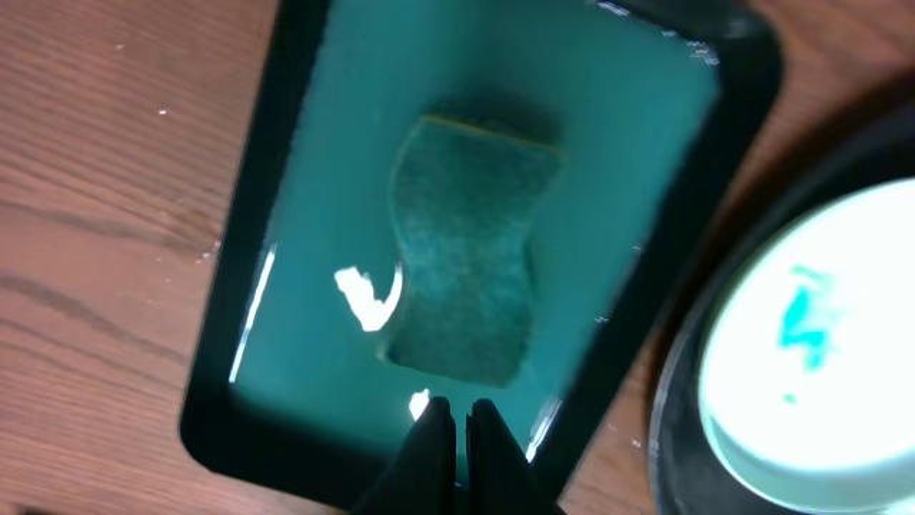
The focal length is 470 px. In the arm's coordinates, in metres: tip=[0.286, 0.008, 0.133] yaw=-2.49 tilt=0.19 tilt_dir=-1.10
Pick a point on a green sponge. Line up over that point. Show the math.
Green sponge: pixel (465, 249)
Where the gripper would land: (449, 260)
Offset right in the picture ≈ 0.007 m
Offset up in the picture ≈ 0.006 m
Picture right, in the arm's axes = (cos(yaw), sin(yaw)) = (cos(-2.49), sin(-2.49)) = (-0.795, -0.606)
Picture up, in the arm's axes = (-sin(yaw), cos(yaw)) = (0.606, -0.795)
Move = offset right × picture right + offset up × picture up = 0.007 × (-0.795, -0.606) + 0.006 × (0.606, -0.795) = (-0.002, -0.009) m
New position = tip + move = (0.286, 0.008) + (-0.002, -0.009) = (0.284, -0.001) m
Distance to move = √((-0.002)² + (-0.009)²) = 0.009 m
Already lined up (within 0.02 m)? 0.009 < 0.02, so yes
